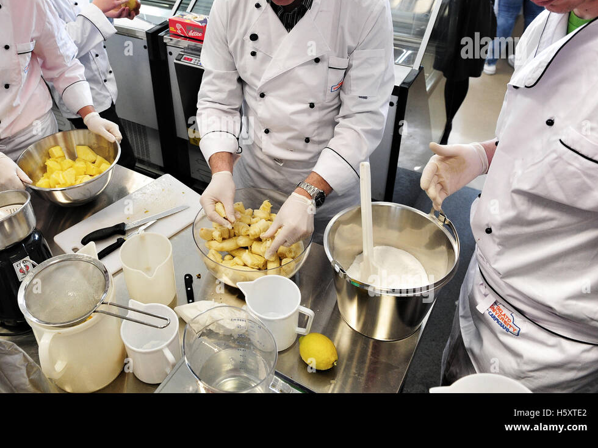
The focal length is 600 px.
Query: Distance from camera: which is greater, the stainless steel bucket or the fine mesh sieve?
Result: The stainless steel bucket
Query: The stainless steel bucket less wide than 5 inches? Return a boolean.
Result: False
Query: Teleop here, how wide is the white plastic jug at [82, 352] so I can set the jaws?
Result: About 5.8 inches
